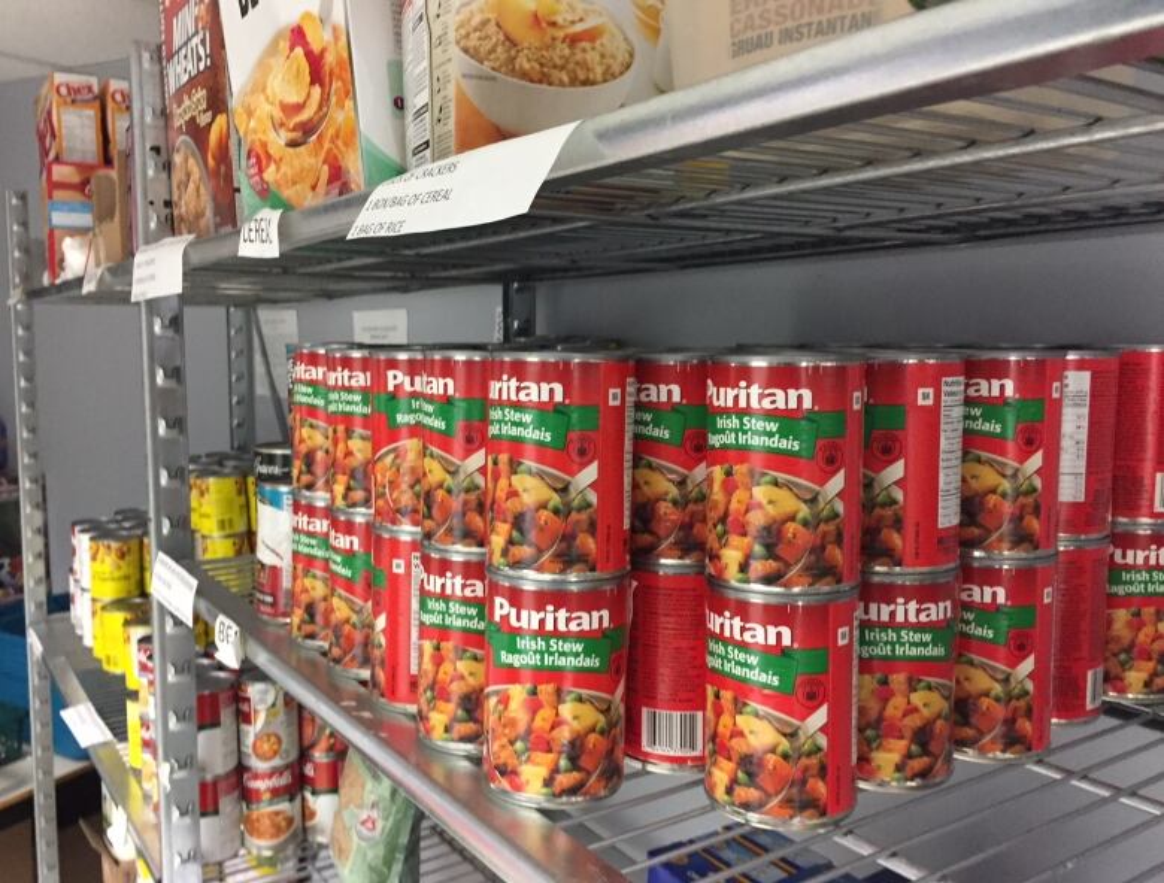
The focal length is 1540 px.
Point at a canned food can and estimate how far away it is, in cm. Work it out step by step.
Position in the image: (781, 706)
Endpoints: (775, 592), (784, 825)
Span in pixels = √((784 − 775)² + (825 − 592)²) = 233 px
Physical span ≈ 11.6 cm
Depth = focal length × physical span ÷ span in pixels = 1540 × 11.6 ÷ 233 = 76.7 cm
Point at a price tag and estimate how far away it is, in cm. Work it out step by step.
Position in the image: (464, 188)
Endpoints: (348, 233), (575, 126)
Span in pixels = √((575 − 348)² + (233 − 126)²) = 251 px
Physical span ≈ 12.3 cm
Depth = focal length × physical span ÷ span in pixels = 1540 × 12.3 ÷ 251 = 75.5 cm
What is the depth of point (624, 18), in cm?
83.9
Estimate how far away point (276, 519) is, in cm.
108.0
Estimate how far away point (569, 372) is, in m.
0.79
